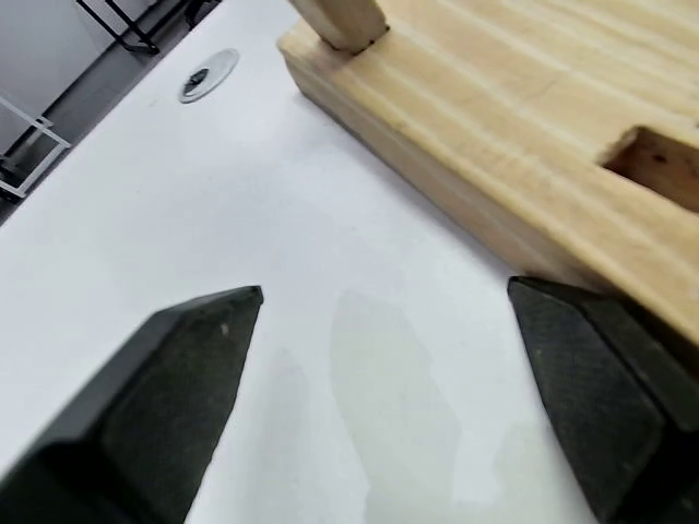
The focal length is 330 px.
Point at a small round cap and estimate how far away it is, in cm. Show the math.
Pixel: (209, 76)
Opposite edges: (182, 102), (234, 49)
Apparent size = √((234 - 182)² + (102 - 49)²) = 74 px
Real size ≈ 6.3 cm
Depth = focal length · real size / apparent size = 330 · 6.3 / 74 = 28.1 cm
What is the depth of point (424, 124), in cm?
10.7
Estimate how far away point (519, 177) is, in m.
0.087
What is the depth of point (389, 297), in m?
0.119
